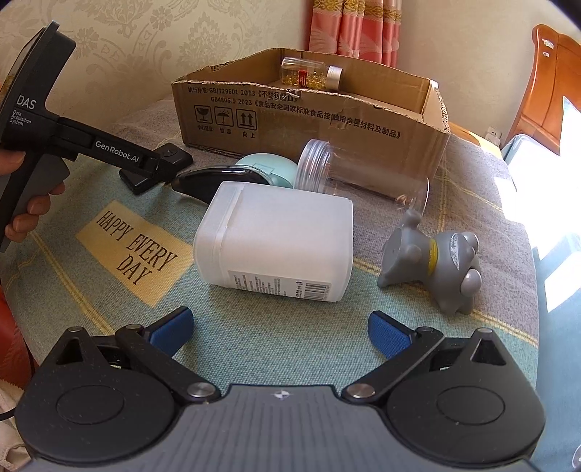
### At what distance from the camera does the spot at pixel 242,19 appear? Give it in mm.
Approximately 437 mm.

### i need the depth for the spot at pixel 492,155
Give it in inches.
Approximately 12.1 in.

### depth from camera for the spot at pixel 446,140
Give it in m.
Approximately 0.155 m.

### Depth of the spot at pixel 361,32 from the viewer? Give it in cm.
Approximately 70.5 cm.

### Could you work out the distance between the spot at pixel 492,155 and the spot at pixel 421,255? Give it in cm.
Approximately 34.1 cm.

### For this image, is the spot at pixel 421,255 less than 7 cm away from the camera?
No.

